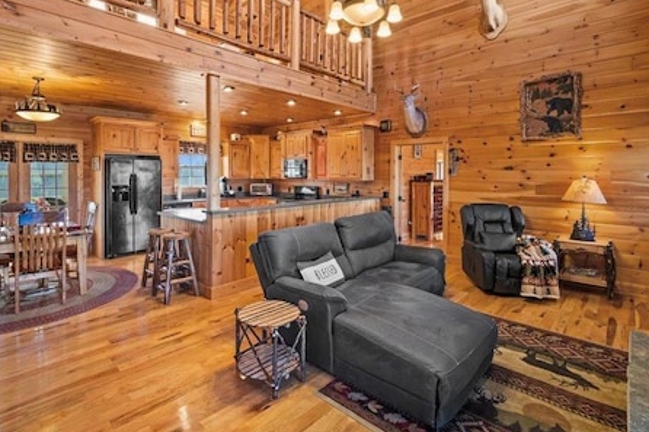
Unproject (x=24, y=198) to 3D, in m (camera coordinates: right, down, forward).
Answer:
(-4.83, -0.31, 5.63)

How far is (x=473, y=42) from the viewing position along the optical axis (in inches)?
206

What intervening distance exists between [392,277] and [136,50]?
326cm

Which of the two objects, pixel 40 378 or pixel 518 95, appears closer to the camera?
pixel 40 378

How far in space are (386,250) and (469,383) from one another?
1823 millimetres

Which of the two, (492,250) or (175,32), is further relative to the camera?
(492,250)

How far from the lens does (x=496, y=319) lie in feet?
12.0

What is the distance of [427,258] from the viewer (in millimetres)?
3907

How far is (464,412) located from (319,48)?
193 inches

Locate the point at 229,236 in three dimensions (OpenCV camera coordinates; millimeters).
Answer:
(-1152, 221, 4320)

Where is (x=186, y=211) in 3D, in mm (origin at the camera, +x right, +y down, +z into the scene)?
(-1917, -86, 4943)

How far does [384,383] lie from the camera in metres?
2.24

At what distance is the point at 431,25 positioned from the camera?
5.65m

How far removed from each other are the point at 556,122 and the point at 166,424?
530 cm

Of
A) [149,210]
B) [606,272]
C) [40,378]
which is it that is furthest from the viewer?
[149,210]

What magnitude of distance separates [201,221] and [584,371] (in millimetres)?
3813

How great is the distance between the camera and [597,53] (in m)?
4.34

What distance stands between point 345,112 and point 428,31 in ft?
6.40

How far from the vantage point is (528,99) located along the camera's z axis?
15.9ft

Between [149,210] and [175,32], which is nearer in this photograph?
[175,32]

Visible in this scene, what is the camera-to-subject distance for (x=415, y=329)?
7.70 ft

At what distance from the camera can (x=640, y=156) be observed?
423 cm

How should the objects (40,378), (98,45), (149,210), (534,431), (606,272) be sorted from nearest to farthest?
(534,431) → (40,378) → (98,45) → (606,272) → (149,210)
